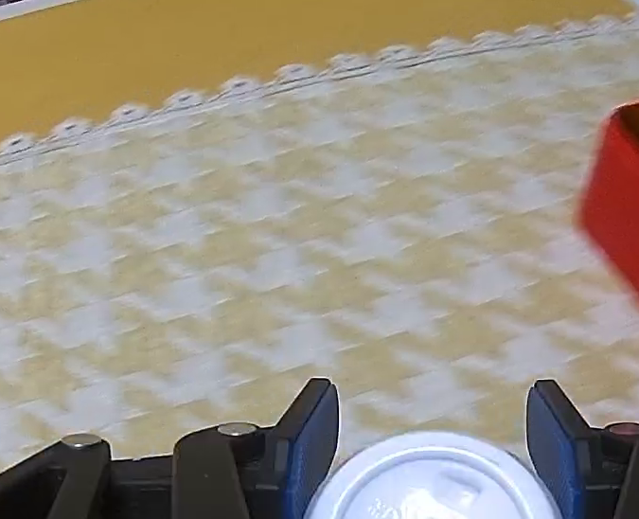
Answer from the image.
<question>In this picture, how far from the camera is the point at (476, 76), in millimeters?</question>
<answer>434</answer>
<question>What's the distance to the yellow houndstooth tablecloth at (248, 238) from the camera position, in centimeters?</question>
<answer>33.9</answer>
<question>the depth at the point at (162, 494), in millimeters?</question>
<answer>98</answer>
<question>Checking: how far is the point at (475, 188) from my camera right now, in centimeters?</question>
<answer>36.2</answer>
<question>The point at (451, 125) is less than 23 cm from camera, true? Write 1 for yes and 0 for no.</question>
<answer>0</answer>
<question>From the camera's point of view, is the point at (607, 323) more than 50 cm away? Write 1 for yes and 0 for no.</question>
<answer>0</answer>
